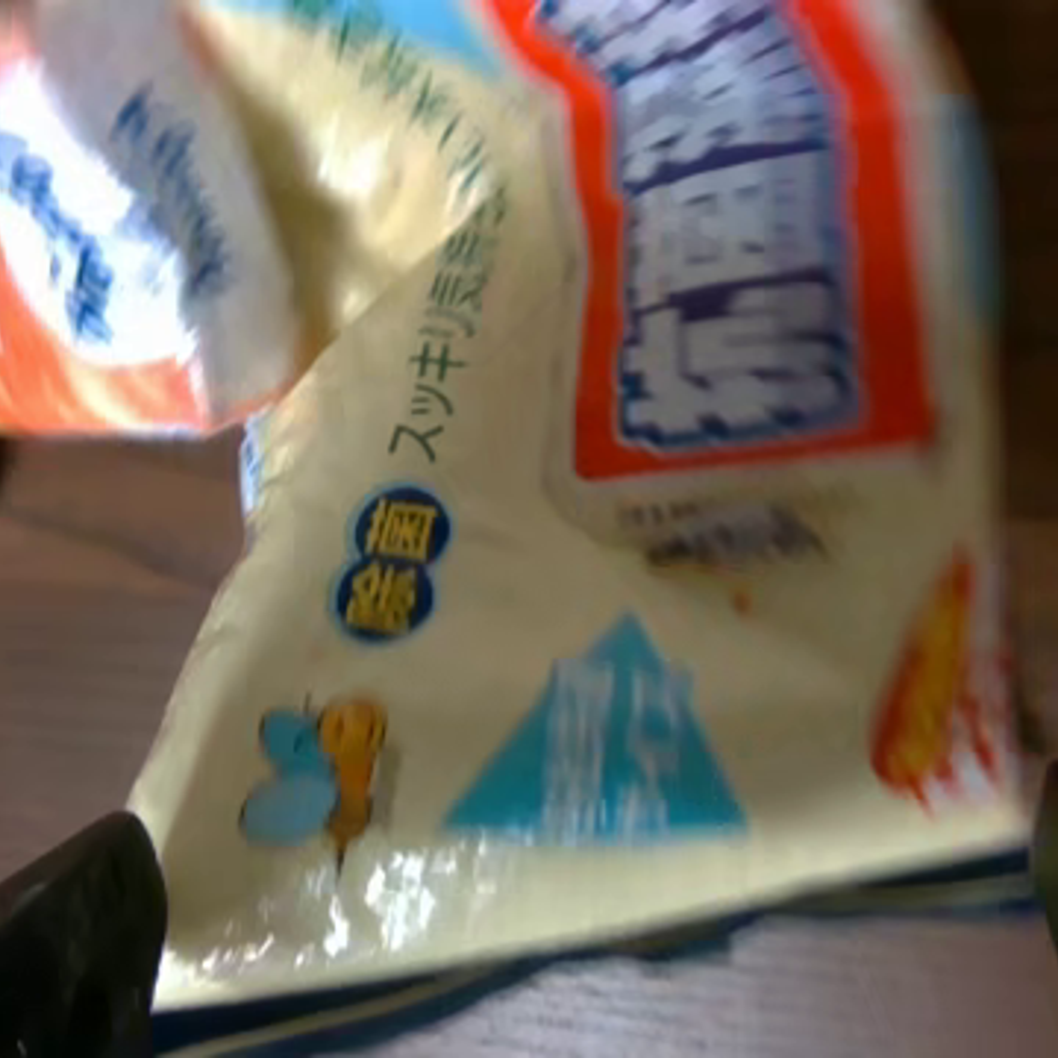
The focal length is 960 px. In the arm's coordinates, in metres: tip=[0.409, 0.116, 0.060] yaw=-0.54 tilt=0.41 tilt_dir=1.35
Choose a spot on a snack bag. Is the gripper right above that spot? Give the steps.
Snack bag: at (592, 695)
Going straight down, the gripper lands at: (571, 859)
Gap right in the picture ≈ 0.001 m
Gap up in the picture ≈ 0.017 m
Picture right, in the arm's axes = (cos(yaw), sin(yaw)) = (cos(-0.54), sin(-0.54)) = (0.858, -0.514)
Picture up, in the arm's axes = (-sin(yaw), cos(yaw)) = (0.514, 0.858)
Move = gap right × picture right + gap up × picture up = 0.001 × (0.858, -0.514) + 0.017 × (0.514, 0.858) = (0.010, 0.014) m
Goal = tip + move = (0.409, 0.116) + (0.010, 0.014) = (0.419, 0.130) m
Distance to move = √(0.010² + 0.014²) = 0.017 m
Lined up (within 0.02 m)? 0.017 < 0.02, so yes
